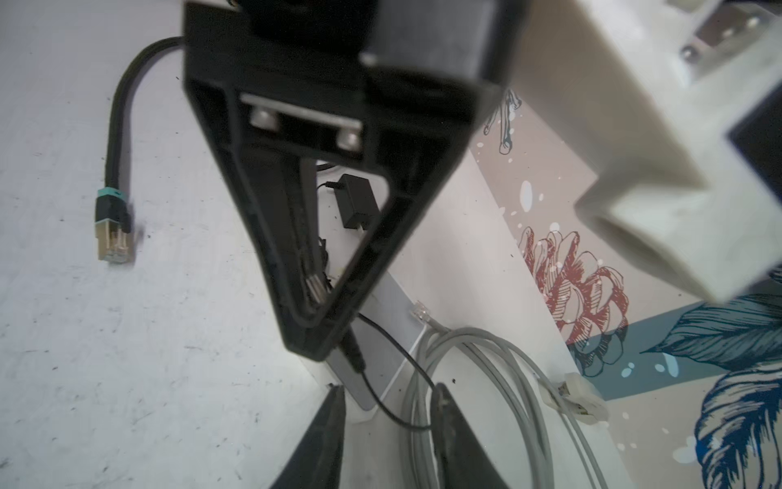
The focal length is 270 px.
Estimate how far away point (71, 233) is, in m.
0.156
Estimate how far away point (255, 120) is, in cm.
6.3
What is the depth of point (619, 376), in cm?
43.3
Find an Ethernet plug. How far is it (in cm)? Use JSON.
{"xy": [112, 218], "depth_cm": 16.0}
